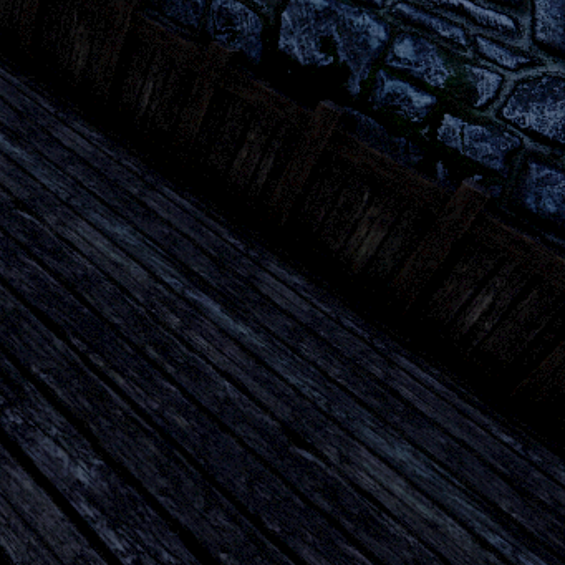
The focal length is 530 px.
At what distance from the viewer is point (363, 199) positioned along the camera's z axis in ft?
11.9

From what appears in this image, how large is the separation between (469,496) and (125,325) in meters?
1.89

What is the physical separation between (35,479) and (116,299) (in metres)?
1.04

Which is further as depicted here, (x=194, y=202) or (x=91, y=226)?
(x=194, y=202)

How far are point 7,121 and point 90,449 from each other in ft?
8.79

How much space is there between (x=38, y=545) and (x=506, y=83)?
334cm

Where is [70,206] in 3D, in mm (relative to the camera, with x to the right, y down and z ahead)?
(-1366, -489, 3218)

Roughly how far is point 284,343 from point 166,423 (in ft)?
3.14

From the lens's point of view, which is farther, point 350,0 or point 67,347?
point 350,0

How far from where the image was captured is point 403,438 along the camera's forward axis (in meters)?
3.04

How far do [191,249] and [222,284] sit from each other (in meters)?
0.34

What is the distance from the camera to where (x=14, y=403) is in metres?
2.12

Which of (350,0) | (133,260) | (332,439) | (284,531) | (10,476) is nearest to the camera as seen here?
(10,476)

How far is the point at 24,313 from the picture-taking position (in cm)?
244

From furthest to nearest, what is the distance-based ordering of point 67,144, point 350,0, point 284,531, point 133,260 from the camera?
point 67,144, point 350,0, point 133,260, point 284,531

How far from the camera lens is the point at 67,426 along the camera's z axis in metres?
2.16

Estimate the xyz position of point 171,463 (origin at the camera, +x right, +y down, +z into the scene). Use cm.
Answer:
(-47, 72, 228)

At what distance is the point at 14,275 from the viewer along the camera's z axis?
8.46 feet

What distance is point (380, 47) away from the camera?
3.48 m

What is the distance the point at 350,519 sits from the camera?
2508 millimetres

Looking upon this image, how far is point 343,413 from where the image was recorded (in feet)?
9.74

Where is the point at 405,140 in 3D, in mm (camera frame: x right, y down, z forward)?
(821, -994, 3659)

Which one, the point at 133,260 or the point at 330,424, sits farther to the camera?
the point at 133,260
